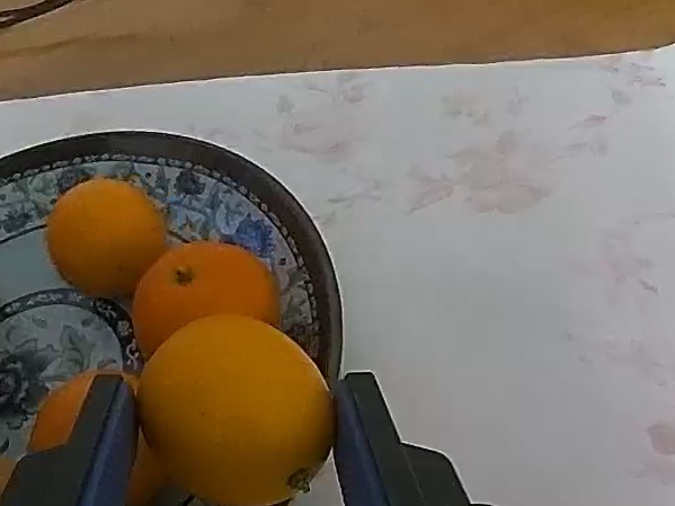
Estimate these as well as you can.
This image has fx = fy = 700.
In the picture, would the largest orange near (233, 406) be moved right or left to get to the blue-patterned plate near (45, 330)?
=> Left.
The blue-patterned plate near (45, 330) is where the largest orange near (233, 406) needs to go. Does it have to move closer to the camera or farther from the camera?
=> Farther.
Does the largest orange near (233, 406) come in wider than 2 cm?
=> Yes.
